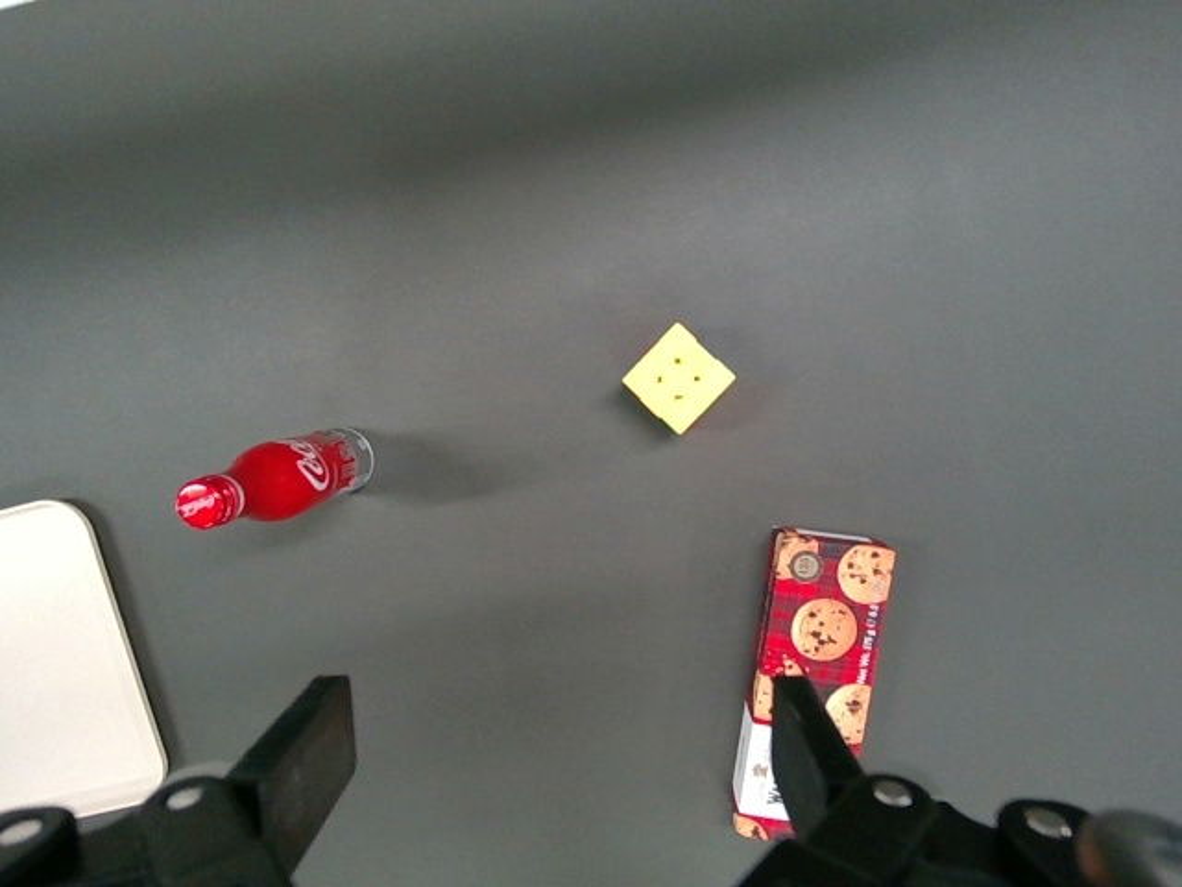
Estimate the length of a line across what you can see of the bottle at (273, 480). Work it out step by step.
Actual span ~ 5.1 cm
Edge pixels: (266, 442), (282, 520)
Span in the image = sqrt((282 - 266)**2 + (520 - 442)**2) = 80 px
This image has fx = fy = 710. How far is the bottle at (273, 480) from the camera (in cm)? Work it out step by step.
Depth = focal length * actual span / span in the image = 710 * 5.1 / 80 = 45.3 cm
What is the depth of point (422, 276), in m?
0.55
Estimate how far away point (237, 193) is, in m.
0.55
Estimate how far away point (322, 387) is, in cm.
56.2
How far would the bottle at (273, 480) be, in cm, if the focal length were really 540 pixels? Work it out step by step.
Depth = focal length * actual span / span in the image = 540 * 5.1 / 80 = 34.4 cm
